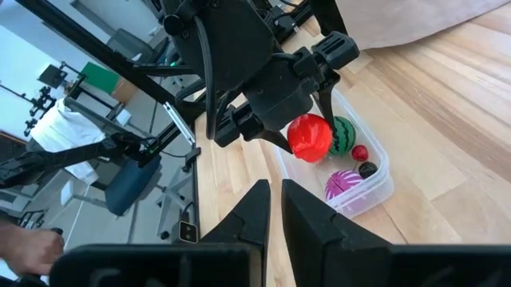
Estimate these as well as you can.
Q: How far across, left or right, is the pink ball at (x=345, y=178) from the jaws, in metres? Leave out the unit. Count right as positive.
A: 0.106
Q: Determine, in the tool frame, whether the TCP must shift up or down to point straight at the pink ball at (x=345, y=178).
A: down
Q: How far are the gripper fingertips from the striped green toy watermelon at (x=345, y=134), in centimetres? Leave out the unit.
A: 28.3
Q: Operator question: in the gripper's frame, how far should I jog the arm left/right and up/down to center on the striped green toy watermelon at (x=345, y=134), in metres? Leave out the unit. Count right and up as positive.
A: (0.116, -0.058)
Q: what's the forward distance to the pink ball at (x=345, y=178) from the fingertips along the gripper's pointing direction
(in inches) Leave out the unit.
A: 8.0
